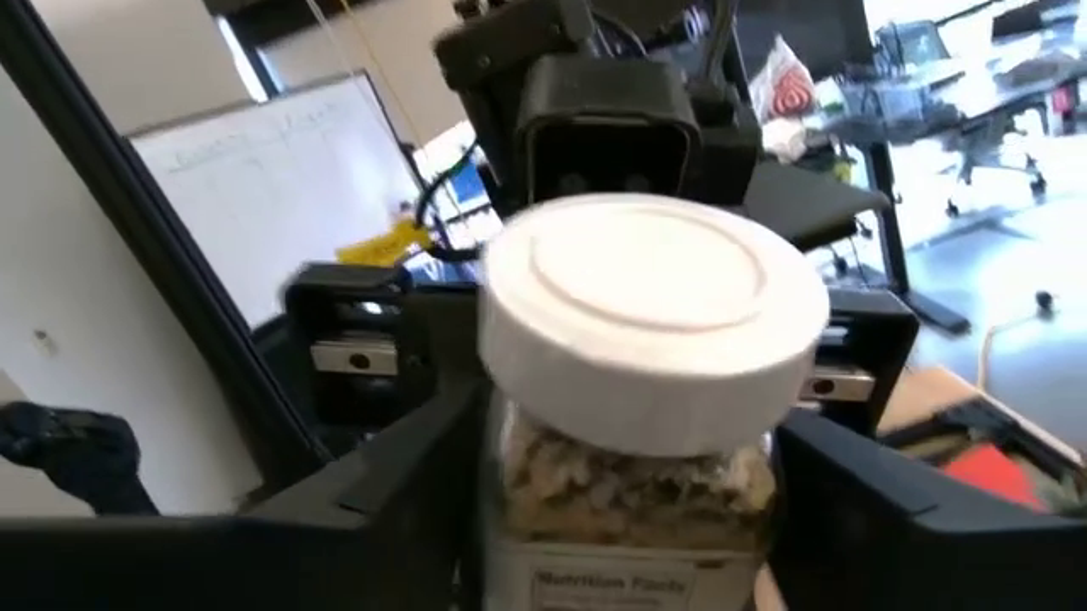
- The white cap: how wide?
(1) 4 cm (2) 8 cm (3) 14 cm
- 1
